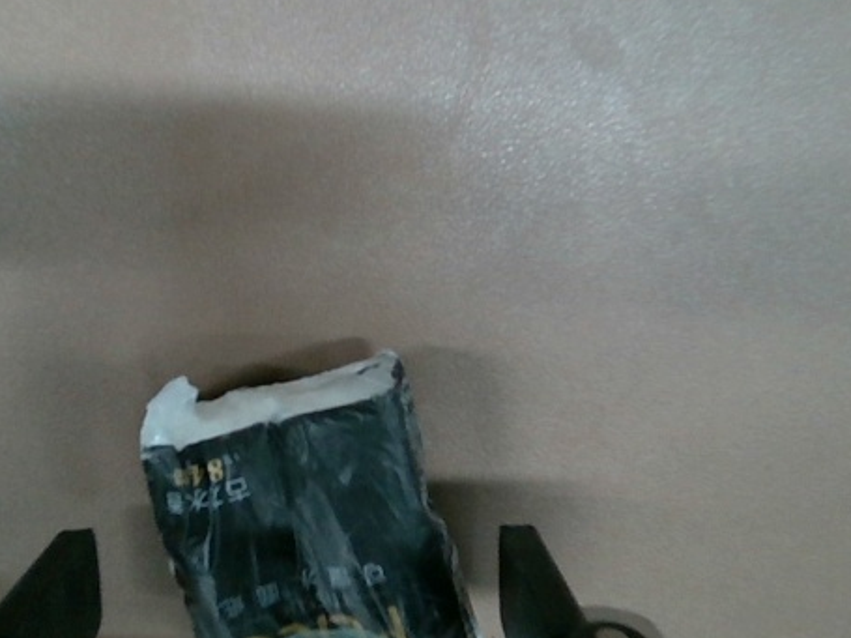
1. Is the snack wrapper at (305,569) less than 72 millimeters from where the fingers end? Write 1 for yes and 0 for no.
1
